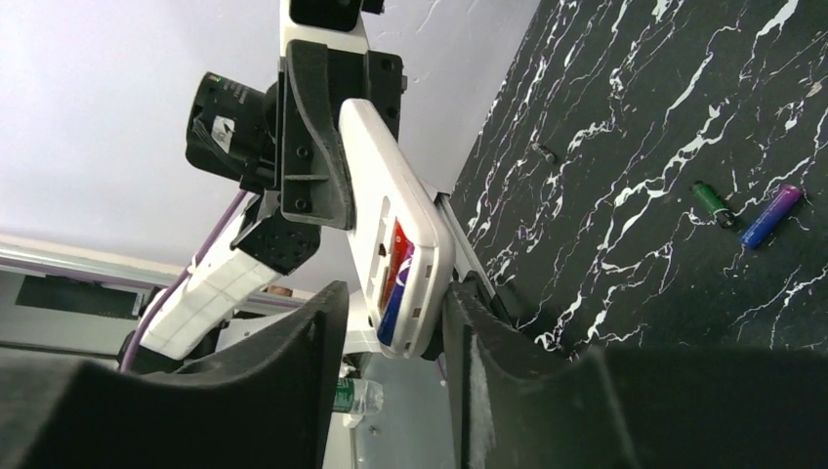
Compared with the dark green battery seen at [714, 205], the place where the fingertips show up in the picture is lower.
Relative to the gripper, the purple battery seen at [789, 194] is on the right.
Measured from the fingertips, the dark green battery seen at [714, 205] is 0.265 m away.
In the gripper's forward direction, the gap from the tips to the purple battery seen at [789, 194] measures 0.098 m.
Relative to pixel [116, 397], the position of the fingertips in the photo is higher.
